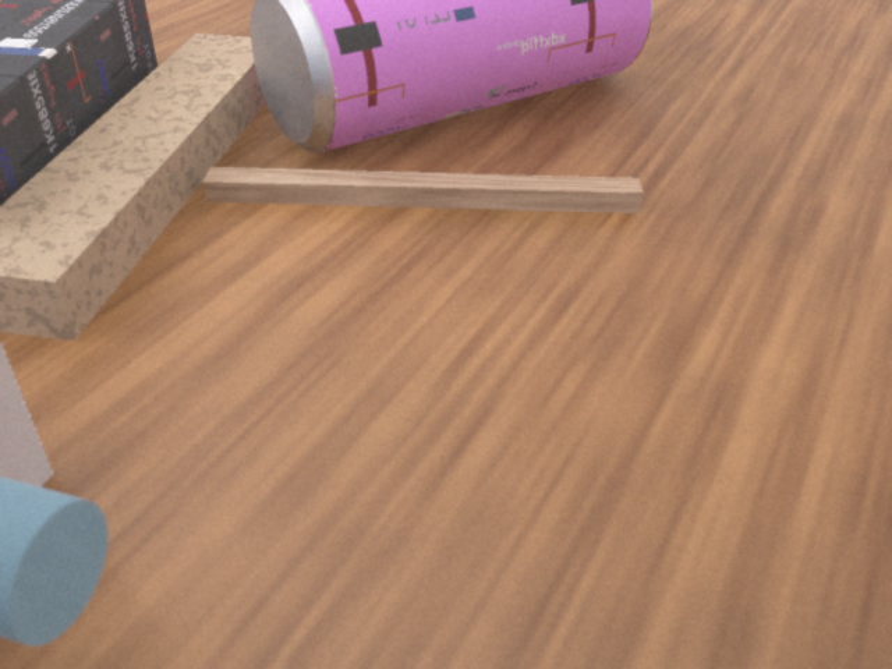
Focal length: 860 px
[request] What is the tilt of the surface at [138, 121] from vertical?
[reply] Around 90 deg
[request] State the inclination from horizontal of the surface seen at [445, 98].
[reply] Around 68 deg
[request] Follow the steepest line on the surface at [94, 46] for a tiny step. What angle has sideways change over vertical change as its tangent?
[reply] Around 0 deg
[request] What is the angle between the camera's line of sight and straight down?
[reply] Around 51 deg
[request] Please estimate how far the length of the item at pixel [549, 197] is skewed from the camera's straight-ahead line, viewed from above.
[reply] Around 89 deg
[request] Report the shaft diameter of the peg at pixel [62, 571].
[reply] Around 2cm
